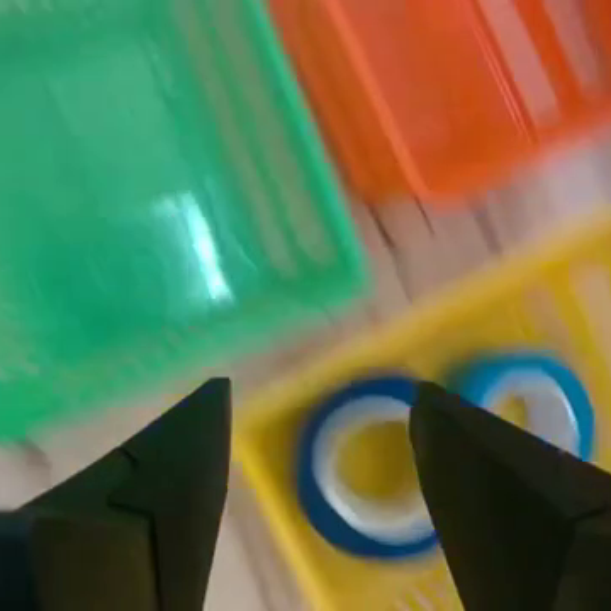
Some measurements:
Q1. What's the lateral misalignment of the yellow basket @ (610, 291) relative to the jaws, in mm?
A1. right 113 millimetres

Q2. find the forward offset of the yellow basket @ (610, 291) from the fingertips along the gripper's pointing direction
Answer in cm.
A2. roughly 9.4 centimetres

